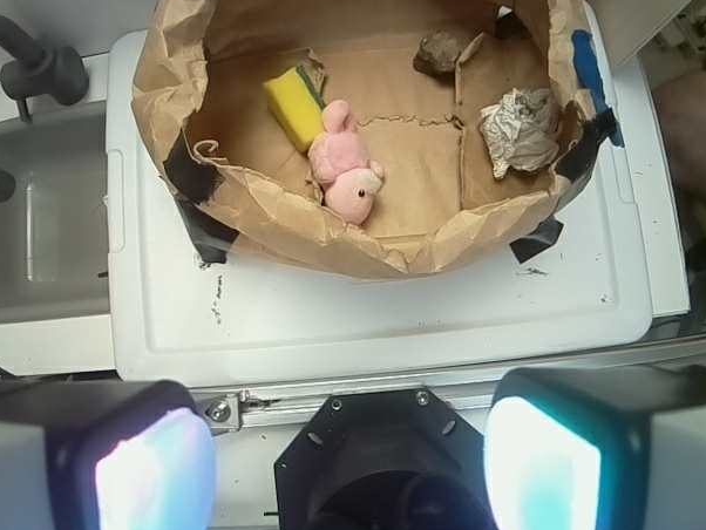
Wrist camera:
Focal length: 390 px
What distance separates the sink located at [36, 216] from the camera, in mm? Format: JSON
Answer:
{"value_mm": 351}
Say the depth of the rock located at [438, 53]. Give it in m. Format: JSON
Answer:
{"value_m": 0.278}
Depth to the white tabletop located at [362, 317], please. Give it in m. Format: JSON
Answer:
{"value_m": 0.281}
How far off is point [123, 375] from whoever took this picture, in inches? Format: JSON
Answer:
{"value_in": 10.9}
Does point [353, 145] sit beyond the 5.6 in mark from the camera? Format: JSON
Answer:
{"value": true}
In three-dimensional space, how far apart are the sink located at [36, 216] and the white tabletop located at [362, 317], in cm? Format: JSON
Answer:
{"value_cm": 33.8}
